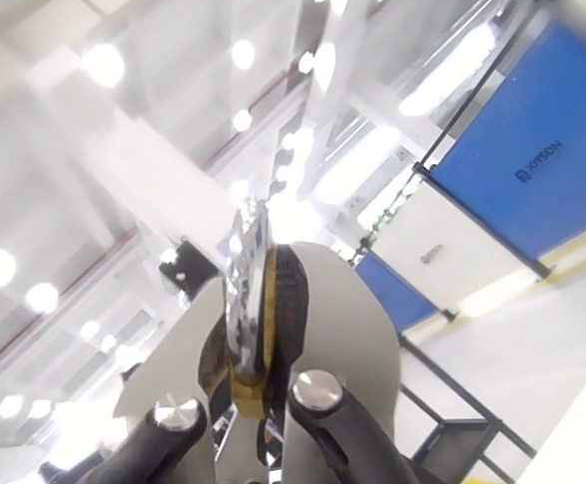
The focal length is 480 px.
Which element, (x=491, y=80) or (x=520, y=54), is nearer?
(x=520, y=54)

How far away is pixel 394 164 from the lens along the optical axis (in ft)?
18.425

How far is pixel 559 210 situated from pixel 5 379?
506.3 cm

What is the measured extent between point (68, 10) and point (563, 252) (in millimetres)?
3301

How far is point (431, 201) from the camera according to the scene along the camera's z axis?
3.636 m

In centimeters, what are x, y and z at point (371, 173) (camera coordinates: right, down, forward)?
(86.2, -76.8, 565.4)

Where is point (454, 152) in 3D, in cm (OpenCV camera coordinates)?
(102.3, -56.9, 322.6)

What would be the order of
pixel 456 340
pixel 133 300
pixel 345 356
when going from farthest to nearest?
pixel 133 300 → pixel 456 340 → pixel 345 356

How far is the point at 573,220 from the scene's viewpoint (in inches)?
115.79

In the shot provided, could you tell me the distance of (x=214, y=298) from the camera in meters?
0.149

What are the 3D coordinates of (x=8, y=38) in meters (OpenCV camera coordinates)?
(-1.532, -1.095, 2.531)

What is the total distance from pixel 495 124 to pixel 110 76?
8.374 feet

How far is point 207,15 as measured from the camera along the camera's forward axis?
3896 millimetres

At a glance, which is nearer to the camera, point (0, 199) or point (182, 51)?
point (0, 199)

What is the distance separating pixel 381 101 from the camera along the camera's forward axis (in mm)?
5333

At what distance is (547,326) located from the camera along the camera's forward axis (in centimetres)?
264.8

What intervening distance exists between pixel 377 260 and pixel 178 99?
2.319 m

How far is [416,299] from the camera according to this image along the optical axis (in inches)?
180.53

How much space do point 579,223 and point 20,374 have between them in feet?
16.850

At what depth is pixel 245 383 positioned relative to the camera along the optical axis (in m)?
0.142

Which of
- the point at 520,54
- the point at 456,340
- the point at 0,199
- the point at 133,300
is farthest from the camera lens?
the point at 133,300

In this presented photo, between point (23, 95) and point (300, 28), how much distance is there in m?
3.069

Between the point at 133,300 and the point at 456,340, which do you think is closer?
the point at 456,340
